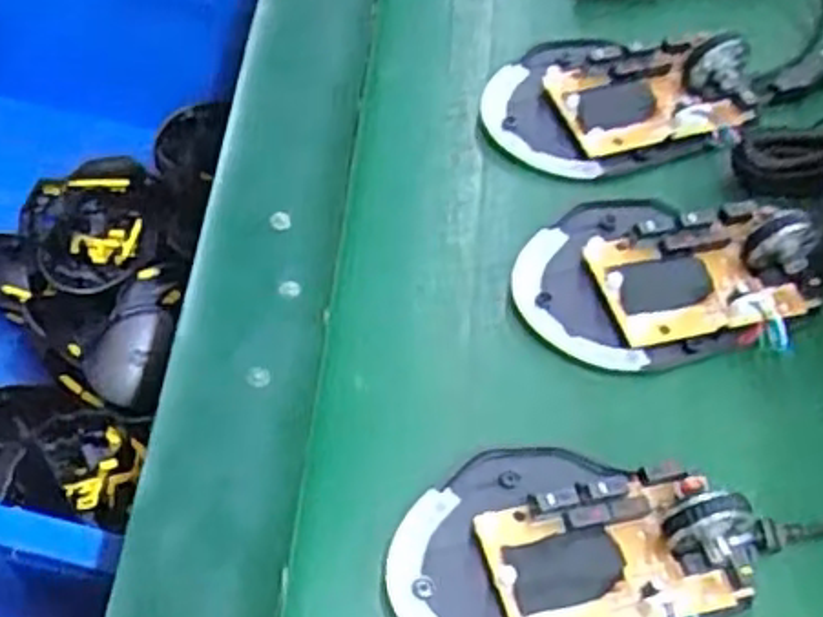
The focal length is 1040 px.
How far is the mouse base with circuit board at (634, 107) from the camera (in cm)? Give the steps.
Endpoints: (477, 116), (757, 104)
Actual size ~ 11.2 cm
Size in pixels = sqrt((757 - 477)**2 + (116 - 104)**2) = 280 px
Distance = focal length * actual size / size in pixels = 1040 * 11.2 / 280 = 41.6 cm
